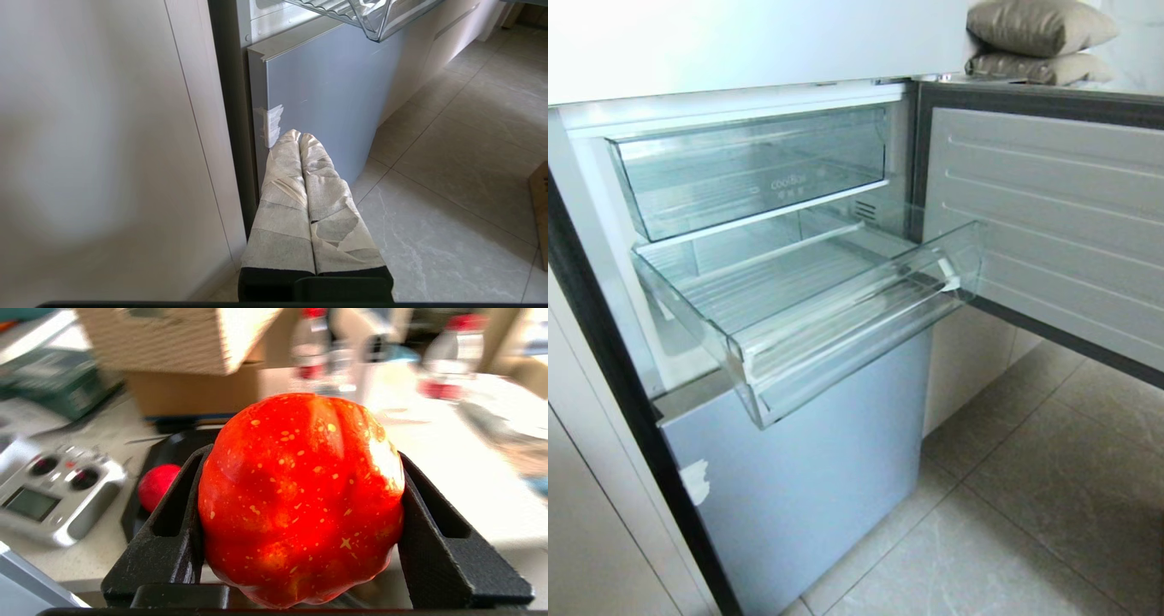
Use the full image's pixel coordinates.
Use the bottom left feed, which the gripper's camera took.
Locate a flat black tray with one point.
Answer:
(141,509)

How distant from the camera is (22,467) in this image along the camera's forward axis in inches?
20.08

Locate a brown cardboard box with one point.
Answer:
[192,389]

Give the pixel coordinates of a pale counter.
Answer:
(450, 479)

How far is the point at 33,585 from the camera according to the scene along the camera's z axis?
0.30 m
